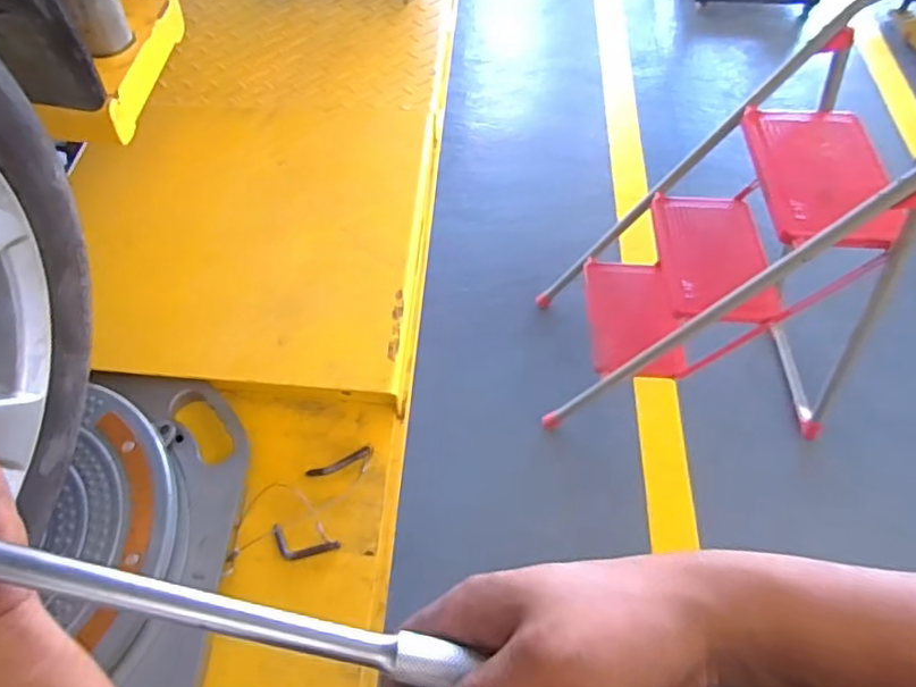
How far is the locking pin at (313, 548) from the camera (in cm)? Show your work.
Opposite edges: (271, 530), (339, 548)
Physical size ≈ 6.9 cm
Size in the image = √((339 - 271)² + (548 - 530)²) = 70 px
Focal length ≈ 650 px
Depth = focal length · physical size / size in the image = 650 · 6.9 / 70 = 64.1 cm
